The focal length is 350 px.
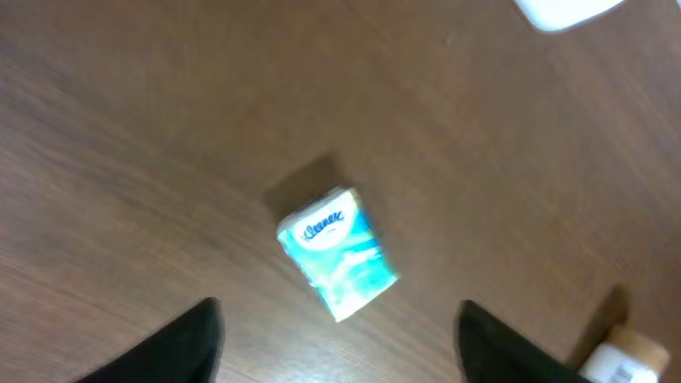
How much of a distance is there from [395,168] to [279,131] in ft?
0.292

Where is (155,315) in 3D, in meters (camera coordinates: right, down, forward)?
(-0.114, 0.079, 0.215)

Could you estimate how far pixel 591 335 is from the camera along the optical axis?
1.158 feet

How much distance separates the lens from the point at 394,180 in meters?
0.257

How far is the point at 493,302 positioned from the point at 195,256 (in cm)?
25.0

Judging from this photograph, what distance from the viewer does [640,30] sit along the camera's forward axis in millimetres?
319

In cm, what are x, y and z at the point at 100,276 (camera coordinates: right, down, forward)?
(-14.0, 5.1, 20.3)

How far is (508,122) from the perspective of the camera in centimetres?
28.4

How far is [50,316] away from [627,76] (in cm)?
49.0

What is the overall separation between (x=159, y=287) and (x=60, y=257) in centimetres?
5.5

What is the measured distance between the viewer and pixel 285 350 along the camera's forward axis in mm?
246

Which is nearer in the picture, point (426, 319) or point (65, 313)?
point (65, 313)

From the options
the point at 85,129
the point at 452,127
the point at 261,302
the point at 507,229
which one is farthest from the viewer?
the point at 507,229

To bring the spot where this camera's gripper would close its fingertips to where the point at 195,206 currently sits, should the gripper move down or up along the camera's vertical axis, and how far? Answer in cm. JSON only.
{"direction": "up", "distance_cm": 2.4}

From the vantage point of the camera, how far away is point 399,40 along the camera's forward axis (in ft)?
0.801

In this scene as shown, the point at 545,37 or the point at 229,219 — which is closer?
the point at 229,219

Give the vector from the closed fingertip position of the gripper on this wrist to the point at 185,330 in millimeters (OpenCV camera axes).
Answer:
(-32, -5, -21)

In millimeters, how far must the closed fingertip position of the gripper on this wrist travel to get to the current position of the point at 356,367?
201

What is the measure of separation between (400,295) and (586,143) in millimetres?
225

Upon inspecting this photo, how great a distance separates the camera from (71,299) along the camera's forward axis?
0.199 meters

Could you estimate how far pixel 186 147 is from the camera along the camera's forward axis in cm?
20.9

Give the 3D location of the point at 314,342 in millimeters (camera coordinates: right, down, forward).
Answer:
(-17, 112, 253)

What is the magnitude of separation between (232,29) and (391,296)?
21.8 centimetres

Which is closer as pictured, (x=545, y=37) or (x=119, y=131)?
(x=119, y=131)

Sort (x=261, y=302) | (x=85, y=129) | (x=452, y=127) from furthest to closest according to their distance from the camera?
(x=452, y=127) → (x=261, y=302) → (x=85, y=129)

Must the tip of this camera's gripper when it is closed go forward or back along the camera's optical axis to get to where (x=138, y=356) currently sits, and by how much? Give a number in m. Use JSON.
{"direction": "back", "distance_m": 0.033}

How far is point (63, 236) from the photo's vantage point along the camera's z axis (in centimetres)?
19.4
